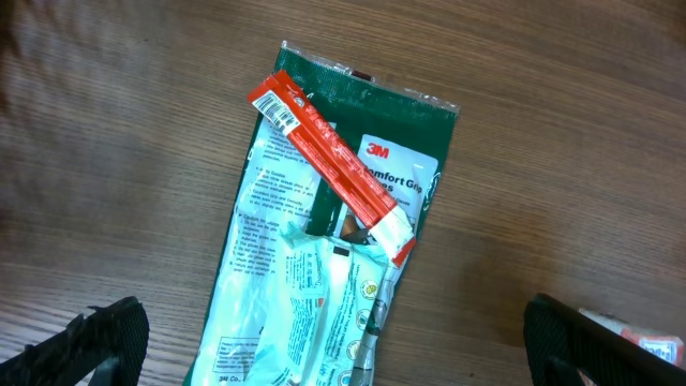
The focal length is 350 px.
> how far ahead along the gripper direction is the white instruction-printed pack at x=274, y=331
About 8.7 cm
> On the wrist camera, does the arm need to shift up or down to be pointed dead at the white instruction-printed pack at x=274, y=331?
Down
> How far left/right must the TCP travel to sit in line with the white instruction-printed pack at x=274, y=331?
4.3 cm to the left
